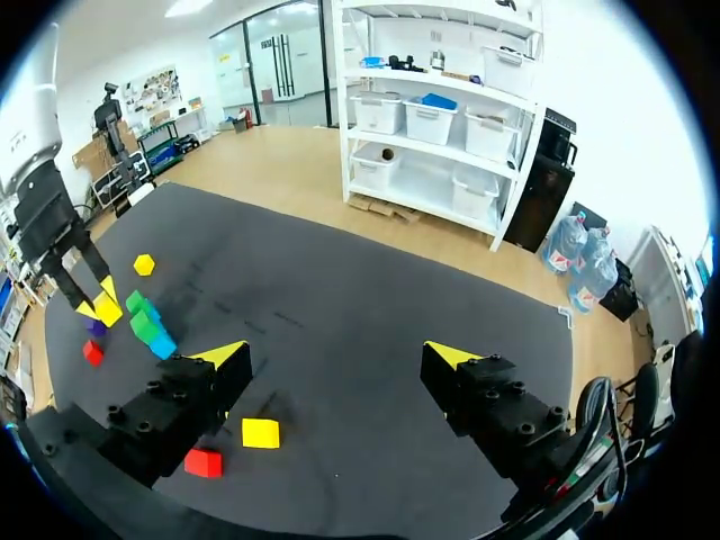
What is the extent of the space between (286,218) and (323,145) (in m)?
2.577

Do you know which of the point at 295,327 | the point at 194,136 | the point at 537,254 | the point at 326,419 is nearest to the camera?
the point at 326,419

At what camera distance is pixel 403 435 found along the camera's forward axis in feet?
0.623

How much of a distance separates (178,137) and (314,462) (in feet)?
15.048

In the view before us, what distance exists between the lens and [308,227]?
0.412m

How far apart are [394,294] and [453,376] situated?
0.241m

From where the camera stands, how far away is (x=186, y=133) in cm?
316.1

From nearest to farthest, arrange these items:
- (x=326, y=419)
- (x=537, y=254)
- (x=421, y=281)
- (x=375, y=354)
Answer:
(x=326, y=419), (x=375, y=354), (x=421, y=281), (x=537, y=254)

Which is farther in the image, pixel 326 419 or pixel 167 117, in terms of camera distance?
pixel 167 117

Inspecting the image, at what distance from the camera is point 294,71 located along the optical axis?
274.5cm

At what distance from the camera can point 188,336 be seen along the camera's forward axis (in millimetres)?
271

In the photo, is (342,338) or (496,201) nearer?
(342,338)

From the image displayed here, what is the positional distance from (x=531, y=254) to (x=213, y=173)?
325.0 centimetres

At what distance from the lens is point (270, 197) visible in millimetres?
1900

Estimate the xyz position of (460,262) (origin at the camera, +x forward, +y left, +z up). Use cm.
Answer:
(131.8, -70.8, -0.9)

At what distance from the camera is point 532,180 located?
41.34 inches

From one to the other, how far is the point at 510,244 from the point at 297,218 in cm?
159.7

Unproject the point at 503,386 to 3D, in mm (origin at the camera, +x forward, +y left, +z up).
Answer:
(57, -53, -41)

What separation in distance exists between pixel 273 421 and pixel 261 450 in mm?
44

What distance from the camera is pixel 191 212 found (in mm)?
482

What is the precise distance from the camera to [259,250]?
381mm

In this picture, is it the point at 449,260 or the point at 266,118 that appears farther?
the point at 266,118

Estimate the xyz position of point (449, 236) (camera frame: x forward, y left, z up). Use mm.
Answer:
(1469, -704, 163)
